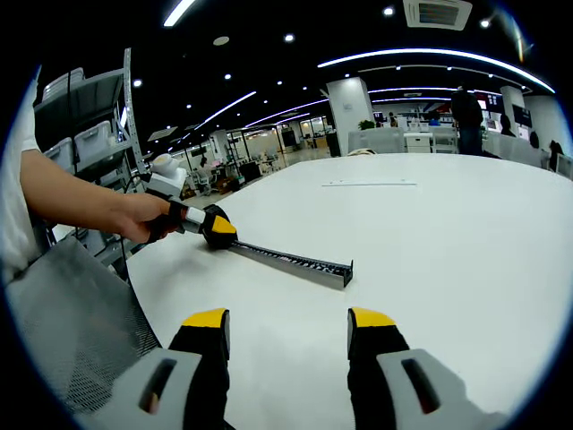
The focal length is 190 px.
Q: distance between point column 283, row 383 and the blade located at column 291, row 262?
approx. 163 mm
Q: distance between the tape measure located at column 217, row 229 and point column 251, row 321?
approx. 186 mm
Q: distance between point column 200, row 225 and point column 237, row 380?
approx. 254 mm
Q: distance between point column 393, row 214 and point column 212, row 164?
approx. 5632 mm
